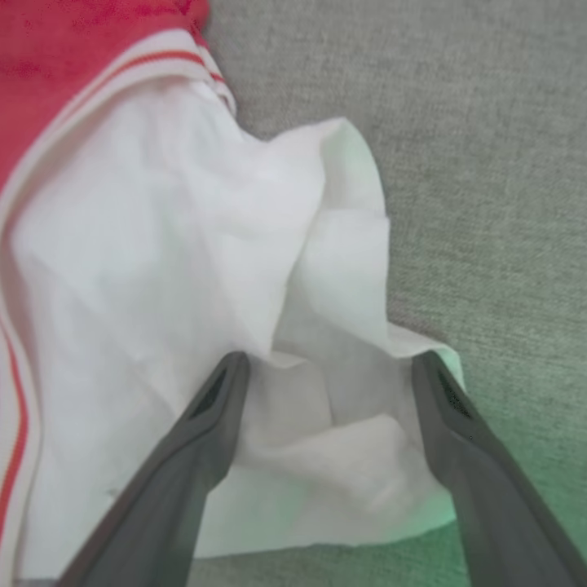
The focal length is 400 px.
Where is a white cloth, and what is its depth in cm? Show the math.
Position in the image: (198, 241)
Endpoints: (24, 330), (385, 317)
Apparent size = √((385 - 24)² + (330 - 317)²) = 361 px
True size ≈ 9.6 cm
Depth = focal length · true size / apparent size = 400 · 9.6 / 361 = 10.6 cm
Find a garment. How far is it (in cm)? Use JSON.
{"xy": [63, 241], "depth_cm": 10.5}
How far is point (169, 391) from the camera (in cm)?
10.2
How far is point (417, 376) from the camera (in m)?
0.094
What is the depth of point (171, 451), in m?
0.072
